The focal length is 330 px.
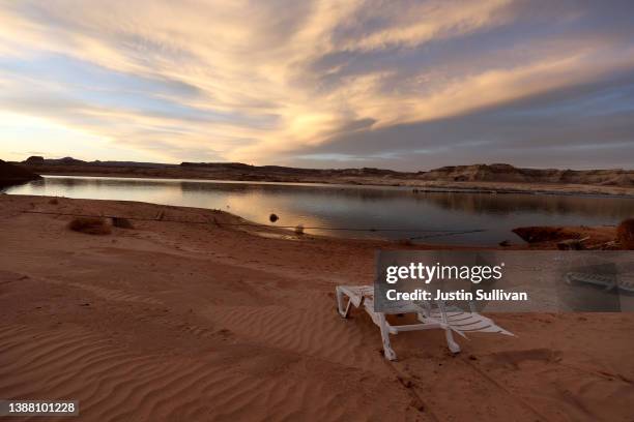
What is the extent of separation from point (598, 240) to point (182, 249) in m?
20.6

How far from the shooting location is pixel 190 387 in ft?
12.6

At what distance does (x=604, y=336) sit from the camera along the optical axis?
5.86 metres

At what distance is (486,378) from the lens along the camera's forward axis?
177 inches

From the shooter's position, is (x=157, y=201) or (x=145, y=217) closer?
(x=145, y=217)

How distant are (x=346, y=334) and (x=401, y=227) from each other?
21.0 m

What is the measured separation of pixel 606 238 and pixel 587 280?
11750 millimetres

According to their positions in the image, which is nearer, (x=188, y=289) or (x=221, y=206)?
(x=188, y=289)

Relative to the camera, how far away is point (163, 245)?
1286cm

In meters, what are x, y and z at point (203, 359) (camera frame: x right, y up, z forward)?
(-1.52, -1.99, 4.46)

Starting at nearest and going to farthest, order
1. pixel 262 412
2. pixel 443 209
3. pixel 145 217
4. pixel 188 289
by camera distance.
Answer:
pixel 262 412, pixel 188 289, pixel 145 217, pixel 443 209

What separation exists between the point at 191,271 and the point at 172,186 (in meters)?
58.0

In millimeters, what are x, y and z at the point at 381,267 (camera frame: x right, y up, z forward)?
(2230, -1945, 11492)

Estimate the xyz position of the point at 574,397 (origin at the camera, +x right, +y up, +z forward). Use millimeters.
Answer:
(3120, -2266, 4043)

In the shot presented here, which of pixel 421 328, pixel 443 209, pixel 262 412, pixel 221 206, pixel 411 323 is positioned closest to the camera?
pixel 262 412

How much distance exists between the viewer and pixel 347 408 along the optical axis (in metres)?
3.78

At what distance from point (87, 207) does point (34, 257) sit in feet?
49.4

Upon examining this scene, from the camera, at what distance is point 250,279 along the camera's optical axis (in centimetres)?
923

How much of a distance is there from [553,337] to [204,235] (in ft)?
49.8

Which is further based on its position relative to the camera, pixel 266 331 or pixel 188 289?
pixel 188 289

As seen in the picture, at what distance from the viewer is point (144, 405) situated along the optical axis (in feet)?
11.5

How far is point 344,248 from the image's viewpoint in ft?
55.8

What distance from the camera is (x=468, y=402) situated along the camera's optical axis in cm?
398
